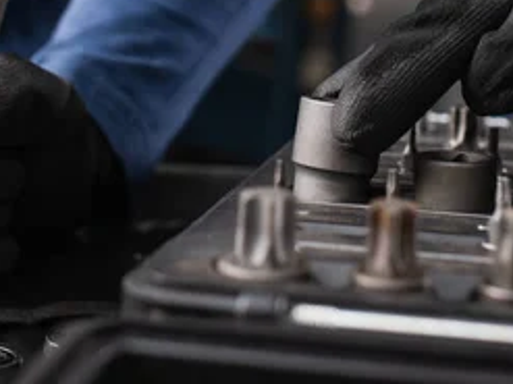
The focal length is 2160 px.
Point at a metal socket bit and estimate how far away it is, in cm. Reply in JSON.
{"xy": [327, 158], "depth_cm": 73.8}
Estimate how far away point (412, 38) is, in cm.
74.5
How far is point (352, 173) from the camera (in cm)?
73.7
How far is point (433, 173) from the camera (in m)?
0.718
